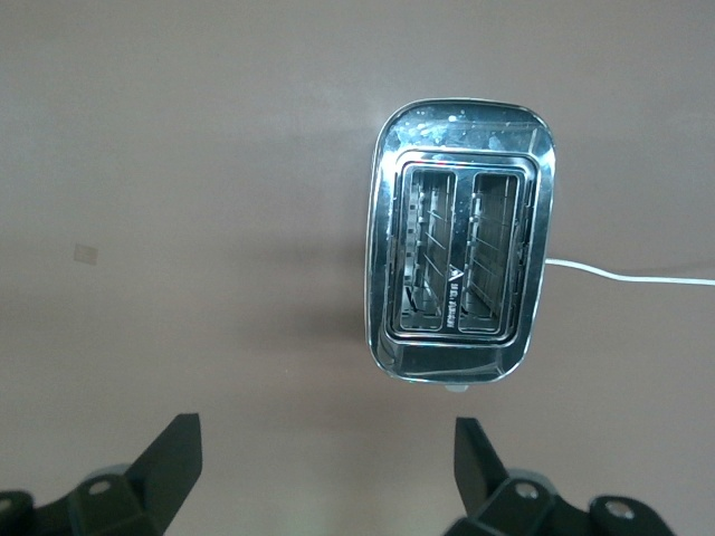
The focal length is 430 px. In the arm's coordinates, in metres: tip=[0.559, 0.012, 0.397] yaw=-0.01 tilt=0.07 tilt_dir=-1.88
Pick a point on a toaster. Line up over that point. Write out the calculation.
Toaster: pixel (460, 255)
Where the gripper would land: (355, 258)
Gap right in the image ≈ 0.096 m
Gap up in the image ≈ 0.031 m
Image right, in the arm's axes = (cos(yaw), sin(yaw)) = (cos(-0.01), sin(-0.01)) = (1.000, -0.010)
Image up, in the arm's axes = (-sin(yaw), cos(yaw)) = (0.010, 1.000)
Move = gap right × image right + gap up × image up = 0.096 × (1.000, -0.010) + 0.031 × (0.010, 1.000) = (0.096, 0.030) m
New position = tip + move = (0.559, 0.012) + (0.096, 0.030) = (0.655, 0.042) m
Distance to move = √(0.096² + 0.030²) = 0.101 m
Lined up before the move (within 0.02 m)? 0.101 ≥ 0.02, so no
